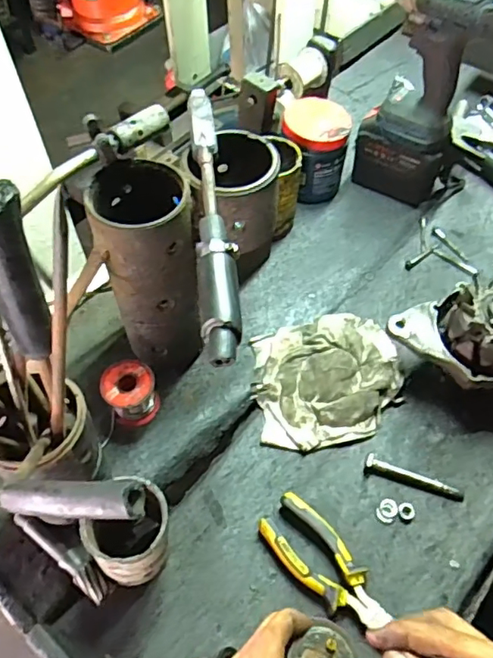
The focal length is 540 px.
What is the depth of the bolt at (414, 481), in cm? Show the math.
Edge pixels: (364, 462), (464, 495)
Real span: about 10.7 cm
Span in pixels = sqrt((464 - 364)^2 + (495 - 462)^2) = 105 px
Depth = focal length * real span / span in pixels = 540 * 10.7 / 105 = 55.0 cm
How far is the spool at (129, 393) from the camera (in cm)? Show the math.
Edge pixels: (129, 359), (129, 427)
Real span: about 7.1 cm
Span in pixels = 427 - 359 = 68 px
Depth = focal length * real span / span in pixels = 540 * 7.1 / 68 = 56.4 cm
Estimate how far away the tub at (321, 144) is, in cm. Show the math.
Edge pixels: (316, 97), (316, 204)
Real span: about 14.9 cm
Span in pixels = 204 - 97 = 107 px
Depth = focal length * real span / span in pixels = 540 * 14.9 / 107 = 75.2 cm
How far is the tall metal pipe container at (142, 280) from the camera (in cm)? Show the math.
Edge pixels: (142, 159), (157, 374)
Real span: about 21.7 cm
Span in pixels = sqrt((157 - 142)^2 + (374 - 159)^2) = 216 px
Depth = focal length * real span / span in pixels = 540 * 21.7 / 216 = 54.2 cm
